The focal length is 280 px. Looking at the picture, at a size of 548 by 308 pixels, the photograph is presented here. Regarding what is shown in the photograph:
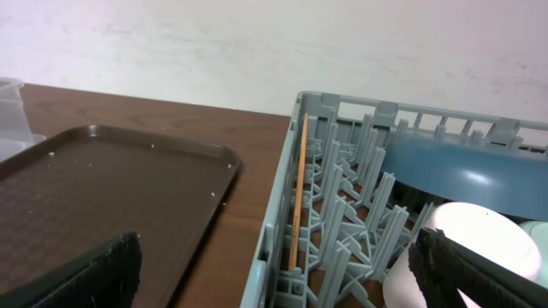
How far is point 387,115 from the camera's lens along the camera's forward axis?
0.46 m

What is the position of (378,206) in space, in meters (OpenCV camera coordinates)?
(0.116, 0.058, 0.299)

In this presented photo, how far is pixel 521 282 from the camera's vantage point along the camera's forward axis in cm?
6.0

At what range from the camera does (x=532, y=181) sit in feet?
0.81

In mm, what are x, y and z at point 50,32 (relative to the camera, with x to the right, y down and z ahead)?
(-478, -261, 594)

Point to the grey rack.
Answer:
(282, 231)

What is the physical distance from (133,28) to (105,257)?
619 millimetres

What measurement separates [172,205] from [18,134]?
0.933ft

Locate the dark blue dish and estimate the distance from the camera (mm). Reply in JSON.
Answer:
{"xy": [463, 174], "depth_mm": 257}

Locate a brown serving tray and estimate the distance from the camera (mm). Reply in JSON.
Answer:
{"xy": [102, 179], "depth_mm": 376}

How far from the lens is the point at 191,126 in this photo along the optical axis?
540 millimetres

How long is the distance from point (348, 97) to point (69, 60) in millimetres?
612

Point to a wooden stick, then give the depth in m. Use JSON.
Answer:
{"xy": [298, 197], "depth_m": 0.323}

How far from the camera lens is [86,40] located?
0.59m

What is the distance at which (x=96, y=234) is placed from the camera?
0.29 metres

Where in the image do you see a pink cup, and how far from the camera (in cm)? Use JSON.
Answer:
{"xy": [467, 235], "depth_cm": 16.7}

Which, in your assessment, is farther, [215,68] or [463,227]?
[215,68]

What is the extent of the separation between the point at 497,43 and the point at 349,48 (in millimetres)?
267

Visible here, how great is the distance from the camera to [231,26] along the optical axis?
54.6 cm

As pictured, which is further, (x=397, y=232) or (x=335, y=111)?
(x=335, y=111)

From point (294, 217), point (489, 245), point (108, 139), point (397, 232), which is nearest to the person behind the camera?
point (489, 245)

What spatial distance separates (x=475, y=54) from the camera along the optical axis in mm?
519
